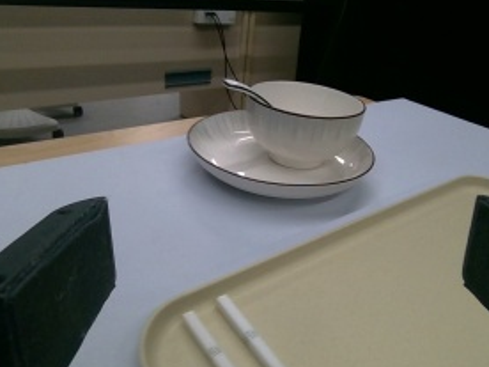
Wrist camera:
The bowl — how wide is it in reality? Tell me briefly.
Somewhere near 9.8 cm.

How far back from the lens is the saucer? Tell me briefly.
Somewhere near 38.4 cm.

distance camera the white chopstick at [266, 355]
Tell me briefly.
Roughly 19.5 cm from the viewpoint.

